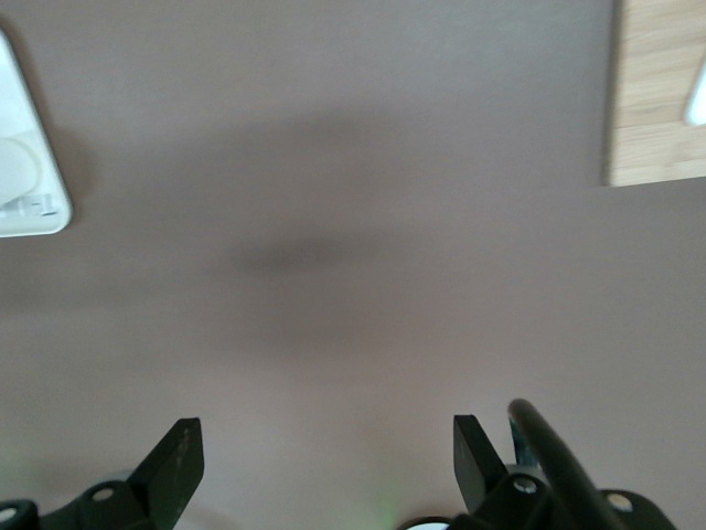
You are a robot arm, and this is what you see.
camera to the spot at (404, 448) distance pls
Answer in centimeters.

57.5 cm.

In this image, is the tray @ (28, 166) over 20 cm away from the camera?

Yes.

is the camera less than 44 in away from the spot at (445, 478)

Yes.

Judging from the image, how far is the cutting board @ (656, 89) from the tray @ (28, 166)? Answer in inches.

24.5 in.

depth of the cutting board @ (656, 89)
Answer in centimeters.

36.8 cm.

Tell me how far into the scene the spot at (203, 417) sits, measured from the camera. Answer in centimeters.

58.4 cm.

